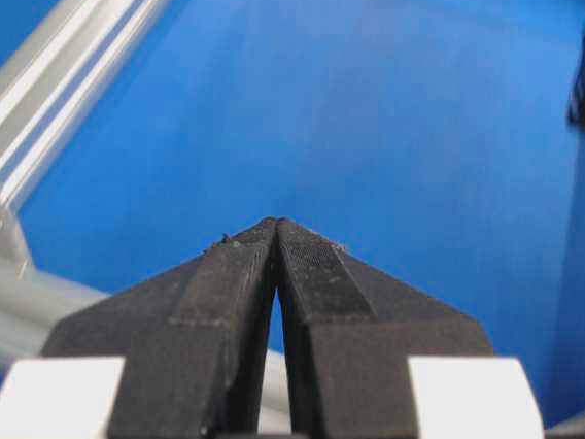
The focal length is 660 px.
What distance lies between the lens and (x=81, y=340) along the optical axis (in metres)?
0.073

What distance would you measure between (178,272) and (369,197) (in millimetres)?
184

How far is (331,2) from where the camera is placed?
0.352m

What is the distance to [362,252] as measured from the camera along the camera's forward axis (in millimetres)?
262

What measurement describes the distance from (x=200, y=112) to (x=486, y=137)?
0.432 feet

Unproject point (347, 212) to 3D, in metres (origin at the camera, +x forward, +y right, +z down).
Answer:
(0.273, 0.023, -0.003)

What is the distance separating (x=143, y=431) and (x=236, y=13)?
30.9cm

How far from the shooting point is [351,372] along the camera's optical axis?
68 mm

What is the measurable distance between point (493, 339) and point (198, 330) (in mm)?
192

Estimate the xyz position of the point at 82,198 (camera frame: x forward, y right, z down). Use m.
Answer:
(0.268, -0.087, -0.009)

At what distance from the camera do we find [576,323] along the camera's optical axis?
0.822ft

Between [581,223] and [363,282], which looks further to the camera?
[581,223]

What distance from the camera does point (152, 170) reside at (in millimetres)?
278

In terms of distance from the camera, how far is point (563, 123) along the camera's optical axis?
0.311 meters

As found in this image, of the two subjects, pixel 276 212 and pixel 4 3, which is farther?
pixel 4 3

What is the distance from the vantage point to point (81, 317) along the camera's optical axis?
0.078 m

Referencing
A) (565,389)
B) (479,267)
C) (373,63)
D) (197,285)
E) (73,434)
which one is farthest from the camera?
(373,63)

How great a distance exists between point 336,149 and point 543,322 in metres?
0.110

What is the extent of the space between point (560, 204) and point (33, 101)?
0.734 feet

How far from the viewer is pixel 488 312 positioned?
0.822 feet

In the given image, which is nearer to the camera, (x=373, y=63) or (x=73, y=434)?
(x=73, y=434)

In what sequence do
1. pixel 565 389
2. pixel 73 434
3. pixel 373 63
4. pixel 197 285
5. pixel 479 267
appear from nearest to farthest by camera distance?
1. pixel 73 434
2. pixel 197 285
3. pixel 565 389
4. pixel 479 267
5. pixel 373 63

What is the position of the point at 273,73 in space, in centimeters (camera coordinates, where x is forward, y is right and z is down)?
(31.7, -0.9, -7.1)
